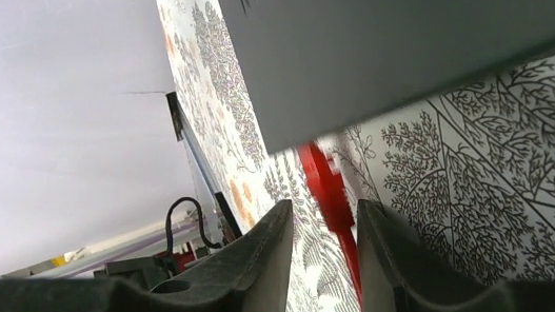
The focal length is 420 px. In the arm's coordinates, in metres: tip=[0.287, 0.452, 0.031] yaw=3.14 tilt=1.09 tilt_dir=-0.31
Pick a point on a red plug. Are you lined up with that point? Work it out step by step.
Red plug: at (324, 179)
Where the gripper would land if lowered vertically: (358, 196)
Gap right in the picture ≈ -0.010 m
Gap up in the picture ≈ 0.004 m
Picture right, in the arm's axes = (cos(yaw), sin(yaw)) = (cos(3.14), sin(3.14)) = (-1.000, 0.002)
Picture up, in the arm's axes = (-sin(yaw), cos(yaw)) = (-0.002, -1.000)
Move = gap right × picture right + gap up × picture up = -0.010 × (-1.000, 0.002) + 0.004 × (-0.002, -1.000) = (0.010, -0.004) m
Goal = tip + move = (0.287, 0.452) + (0.010, -0.004) = (0.297, 0.448) m
Length of the move = √(0.010² + (-0.004)²) = 0.011 m
Lined up (within 0.02 m)? 0.011 < 0.02, so yes
